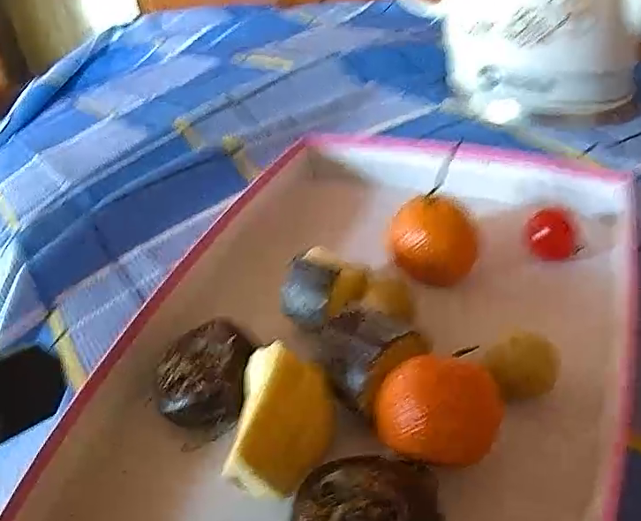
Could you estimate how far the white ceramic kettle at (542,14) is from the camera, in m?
Maybe 0.319 m.
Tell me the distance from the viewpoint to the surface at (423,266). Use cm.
23.3 cm, roughly.
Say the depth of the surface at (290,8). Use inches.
Somewhere near 31.2 in.
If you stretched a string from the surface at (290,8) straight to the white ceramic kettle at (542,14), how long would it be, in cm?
The distance is about 55.9 cm.
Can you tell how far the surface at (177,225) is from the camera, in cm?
It's 33.4 cm away.
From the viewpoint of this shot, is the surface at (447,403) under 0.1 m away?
No.
